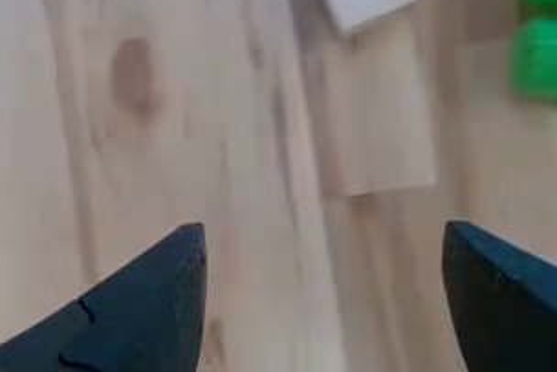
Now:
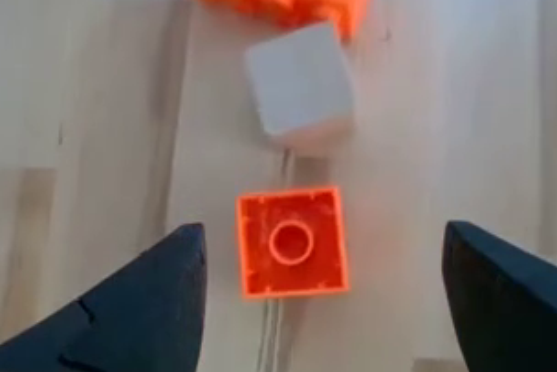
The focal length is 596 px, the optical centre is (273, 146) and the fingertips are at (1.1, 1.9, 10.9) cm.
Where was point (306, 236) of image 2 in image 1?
out of view
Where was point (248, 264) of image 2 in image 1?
out of view
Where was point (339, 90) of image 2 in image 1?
out of view
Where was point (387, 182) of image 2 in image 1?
out of view
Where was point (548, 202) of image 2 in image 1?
[81, 205]
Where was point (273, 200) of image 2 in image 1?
out of view
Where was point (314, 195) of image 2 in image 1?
out of view
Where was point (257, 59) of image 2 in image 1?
out of view
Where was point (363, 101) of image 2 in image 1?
out of view
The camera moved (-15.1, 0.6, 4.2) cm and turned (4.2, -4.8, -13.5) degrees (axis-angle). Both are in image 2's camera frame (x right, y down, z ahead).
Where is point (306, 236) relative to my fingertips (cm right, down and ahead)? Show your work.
Match in image 1: out of view, so can't triangulate
Depth by eye ≈ 18.2 cm
Right of the camera = (x - centre x) · depth / focal length = (306 - 273) · 18.2 / 596 = 1.0 cm
Down from the camera = (y - centre y) · depth / focal length = (236 - 146) · 18.2 / 596 = 2.7 cm
From the fingertips = (right, down, depth) - fingertips = (1.0, 2.7, 18.2) - (1.1, 1.9, 10.9) = (-0.1, 0.8, 7.3) cm
Between the fingers? no
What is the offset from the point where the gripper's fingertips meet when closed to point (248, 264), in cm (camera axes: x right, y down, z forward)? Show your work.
Match in image 1: out of view, so can't triangulate
Depth by eye ≈ 18.3 cm
Right of the camera = (x - centre x) · depth / focal length = (248 - 273) · 18.3 / 596 = -0.8 cm
Down from the camera = (y - centre y) · depth / focal length = (264 - 146) · 18.3 / 596 = 3.6 cm
From the fingertips = (right, down, depth) - fingertips = (-0.8, 3.6, 18.3) - (1.1, 1.9, 10.9) = (-1.9, 1.7, 7.4) cm
Between the fingers? no
